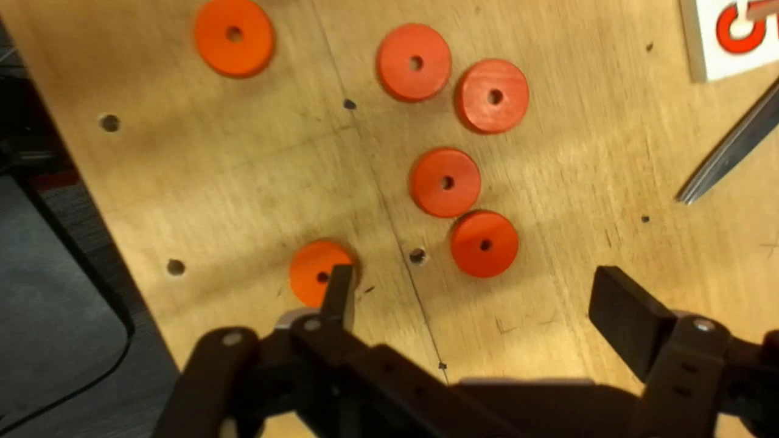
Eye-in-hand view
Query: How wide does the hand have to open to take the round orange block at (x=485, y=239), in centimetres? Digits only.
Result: 3.7
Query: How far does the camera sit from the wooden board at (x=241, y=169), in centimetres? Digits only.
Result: 22.7
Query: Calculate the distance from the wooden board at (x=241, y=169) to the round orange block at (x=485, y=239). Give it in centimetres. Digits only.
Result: 13.2
